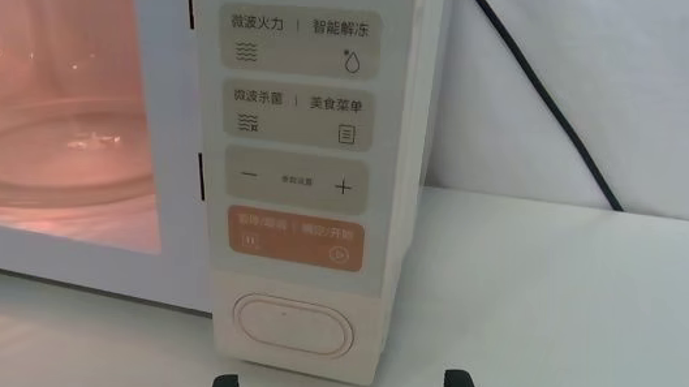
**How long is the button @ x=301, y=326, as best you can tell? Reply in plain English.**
A ruler laid along the button @ x=301, y=326 would read about 5.6cm.

